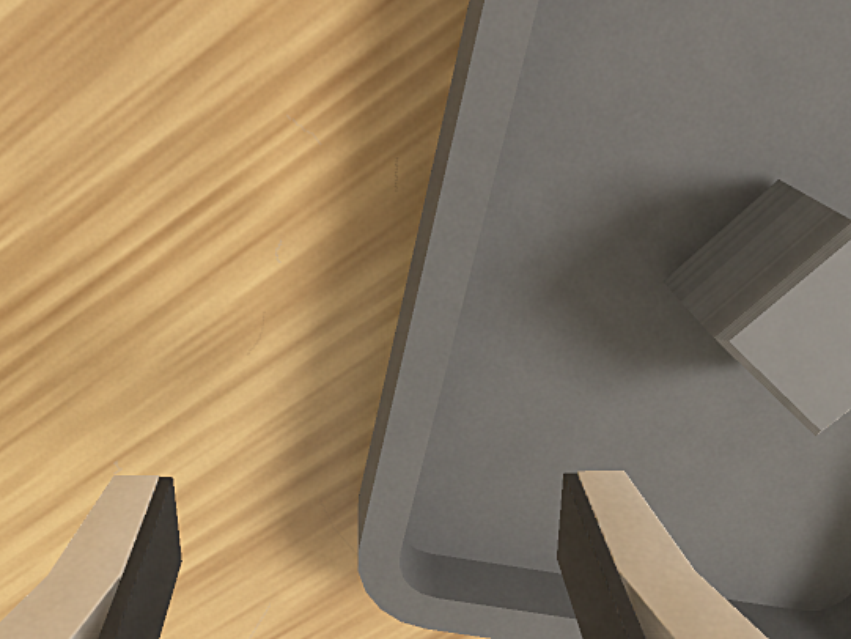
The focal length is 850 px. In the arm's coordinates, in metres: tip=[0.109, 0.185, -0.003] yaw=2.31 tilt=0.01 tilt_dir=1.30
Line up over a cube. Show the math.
Cube: at (781, 299)
Spot straight below the gripper: (363, 337)
Error right in the picture: about 0.058 m
Error up in the picture: about 0.018 m
Picture right, in the arm's axes = (cos(yaw), sin(yaw)) = (cos(2.31), sin(2.31)) = (-0.674, 0.739)
Picture up, in the arm's axes = (-sin(yaw), cos(yaw)) = (-0.739, -0.674)
Move = error right * picture right + error up * picture up = 0.058 * (-0.674, 0.739) + 0.018 * (-0.739, -0.674) = (-0.052, 0.031) m
Target = tip + move = (0.109, 0.185) + (-0.052, 0.031) = (0.057, 0.216) m
Length of the move = sqrt((-0.052)^2 + 0.031^2) = 0.061 m
Lined up before moving (within 0.02 m)? 0.061 >= 0.02, so no
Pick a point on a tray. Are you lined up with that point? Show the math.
Tray: at (582, 243)
Spot straight below the gripper: (363, 337)
Error right in the picture: about 0.037 m
Error up in the picture: about 0.018 m
Picture right, in the arm's axes = (cos(yaw), sin(yaw)) = (cos(2.31), sin(2.31)) = (-0.674, 0.739)
Picture up, in the arm's axes = (-sin(yaw), cos(yaw)) = (-0.739, -0.674)
Move = error right * picture right + error up * picture up = 0.037 * (-0.674, 0.739) + 0.018 * (-0.739, -0.674) = (-0.038, 0.015) m
Target = tip + move = (0.109, 0.185) + (-0.038, 0.015) = (0.071, 0.200) m
Length of the move = sqrt((-0.038)^2 + 0.015^2) = 0.041 m
Lined up (within 0.02 m)? 0.041 >= 0.02, so no
